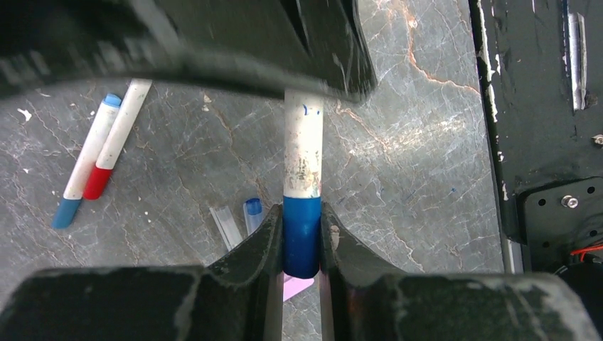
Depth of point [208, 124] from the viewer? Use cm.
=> 24.3 cm.
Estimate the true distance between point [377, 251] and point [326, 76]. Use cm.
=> 20.8 cm.
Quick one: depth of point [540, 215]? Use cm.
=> 25.8 cm.
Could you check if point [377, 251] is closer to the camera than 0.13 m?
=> No.
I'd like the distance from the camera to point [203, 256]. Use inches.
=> 10.6 in.
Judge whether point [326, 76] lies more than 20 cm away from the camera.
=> No.
